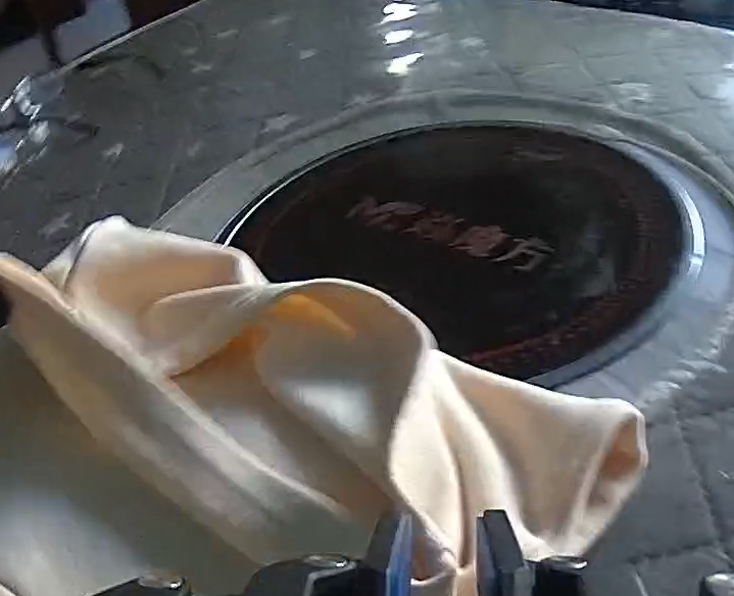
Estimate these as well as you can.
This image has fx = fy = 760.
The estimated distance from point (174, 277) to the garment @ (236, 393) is 8 centimetres.
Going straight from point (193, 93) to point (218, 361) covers 36 centimetres.
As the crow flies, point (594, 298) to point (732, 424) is 9 centimetres.
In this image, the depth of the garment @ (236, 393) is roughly 28 centimetres.
